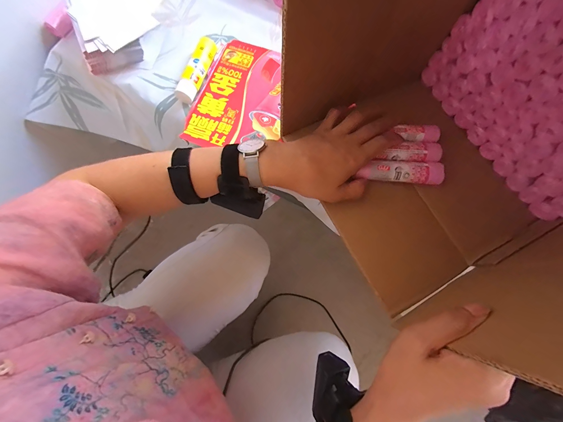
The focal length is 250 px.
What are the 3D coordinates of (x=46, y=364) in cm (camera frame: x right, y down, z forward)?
(-17.8, 11.7, 19.2)

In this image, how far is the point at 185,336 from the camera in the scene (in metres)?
0.428

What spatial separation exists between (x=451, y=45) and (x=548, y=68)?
0.124 m

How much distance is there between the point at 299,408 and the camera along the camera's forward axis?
39.8 cm

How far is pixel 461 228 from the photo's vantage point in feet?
1.174

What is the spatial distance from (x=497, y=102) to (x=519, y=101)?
0.026 m

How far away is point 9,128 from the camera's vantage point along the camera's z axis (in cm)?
41.2

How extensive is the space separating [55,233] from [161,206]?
112 millimetres

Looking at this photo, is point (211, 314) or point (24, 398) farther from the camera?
point (211, 314)

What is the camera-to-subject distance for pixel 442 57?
14.50 inches

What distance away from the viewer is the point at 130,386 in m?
0.231

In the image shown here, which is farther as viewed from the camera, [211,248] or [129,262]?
[129,262]

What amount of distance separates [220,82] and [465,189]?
0.409 m

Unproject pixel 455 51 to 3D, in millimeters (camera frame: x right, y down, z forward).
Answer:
(240, -219, 349)

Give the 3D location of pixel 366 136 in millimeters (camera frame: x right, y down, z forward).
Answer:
(107, -94, 318)

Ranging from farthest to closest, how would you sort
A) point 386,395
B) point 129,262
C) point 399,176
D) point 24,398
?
point 129,262 > point 399,176 > point 386,395 > point 24,398

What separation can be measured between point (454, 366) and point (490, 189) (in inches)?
11.95

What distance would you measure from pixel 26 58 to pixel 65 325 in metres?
0.422

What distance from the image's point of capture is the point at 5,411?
0.506 feet

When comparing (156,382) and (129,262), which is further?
(129,262)

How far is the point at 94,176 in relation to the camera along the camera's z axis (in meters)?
0.281

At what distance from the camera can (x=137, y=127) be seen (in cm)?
44.0

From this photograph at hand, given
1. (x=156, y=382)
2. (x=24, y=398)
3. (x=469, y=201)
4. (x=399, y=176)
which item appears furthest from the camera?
(x=469, y=201)
